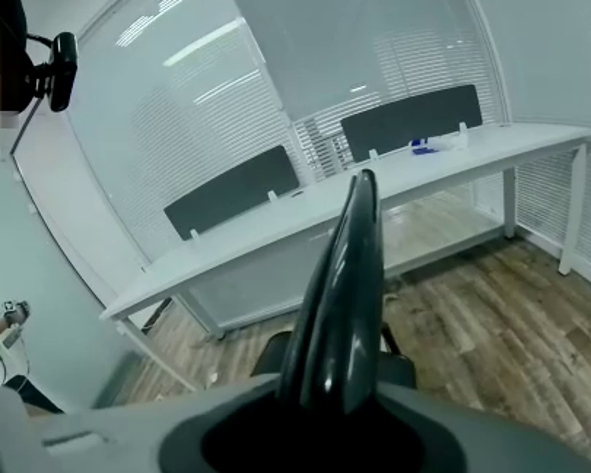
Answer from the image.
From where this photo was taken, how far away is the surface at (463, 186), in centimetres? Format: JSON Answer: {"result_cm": 112.8}
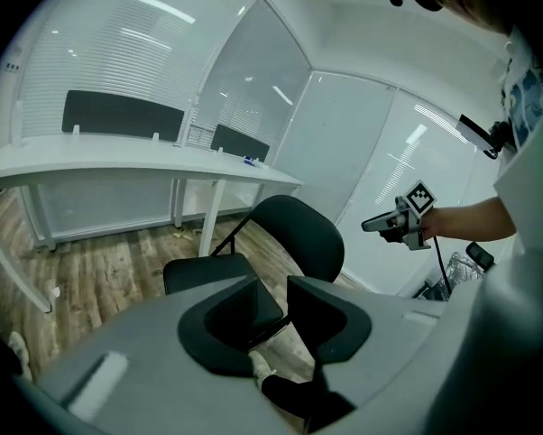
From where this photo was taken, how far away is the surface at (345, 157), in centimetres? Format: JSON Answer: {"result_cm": 133.7}
